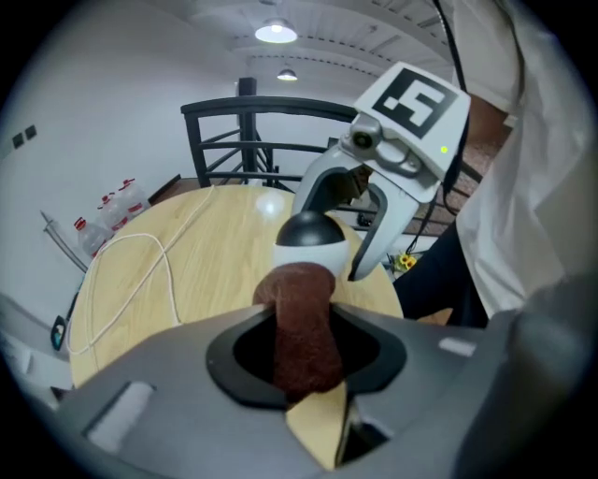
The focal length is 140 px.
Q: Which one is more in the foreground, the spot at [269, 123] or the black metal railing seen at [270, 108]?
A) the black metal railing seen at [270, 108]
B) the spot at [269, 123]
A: A) the black metal railing seen at [270, 108]
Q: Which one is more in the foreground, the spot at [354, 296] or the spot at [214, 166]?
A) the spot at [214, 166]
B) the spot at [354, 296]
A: B) the spot at [354, 296]
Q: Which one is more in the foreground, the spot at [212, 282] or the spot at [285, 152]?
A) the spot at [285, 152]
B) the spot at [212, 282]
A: B) the spot at [212, 282]
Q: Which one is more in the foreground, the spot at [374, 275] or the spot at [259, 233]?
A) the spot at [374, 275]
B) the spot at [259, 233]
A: A) the spot at [374, 275]
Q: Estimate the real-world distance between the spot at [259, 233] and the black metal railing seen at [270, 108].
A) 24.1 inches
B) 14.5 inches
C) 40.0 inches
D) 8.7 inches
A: A) 24.1 inches
